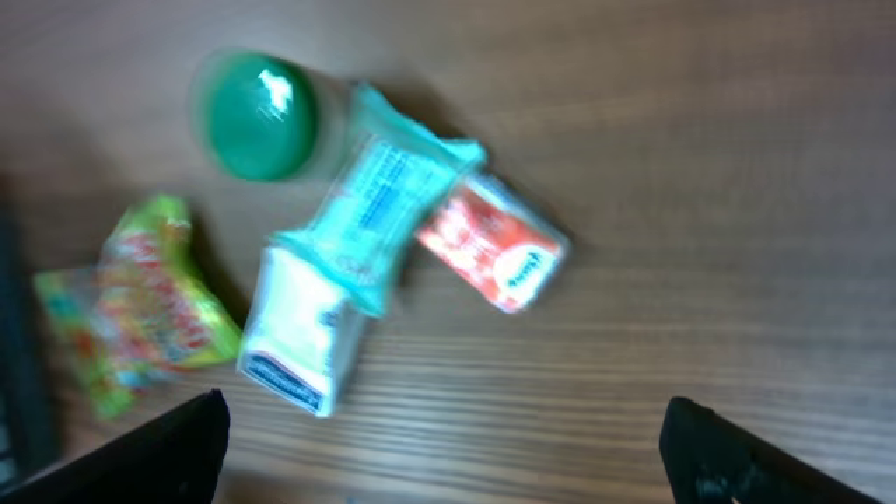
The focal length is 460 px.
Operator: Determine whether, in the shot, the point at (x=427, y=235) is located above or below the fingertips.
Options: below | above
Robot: above
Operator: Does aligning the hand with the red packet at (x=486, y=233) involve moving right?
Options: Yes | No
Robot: Yes
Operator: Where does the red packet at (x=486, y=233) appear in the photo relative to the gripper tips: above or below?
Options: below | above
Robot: above
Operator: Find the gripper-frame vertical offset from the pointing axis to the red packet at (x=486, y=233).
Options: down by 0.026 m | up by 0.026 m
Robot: down by 0.026 m
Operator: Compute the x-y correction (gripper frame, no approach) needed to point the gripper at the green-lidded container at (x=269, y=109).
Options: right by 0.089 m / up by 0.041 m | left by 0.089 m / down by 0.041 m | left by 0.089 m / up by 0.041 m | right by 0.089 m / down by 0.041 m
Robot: left by 0.089 m / up by 0.041 m
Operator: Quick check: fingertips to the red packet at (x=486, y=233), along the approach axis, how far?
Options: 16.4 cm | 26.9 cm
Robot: 16.4 cm
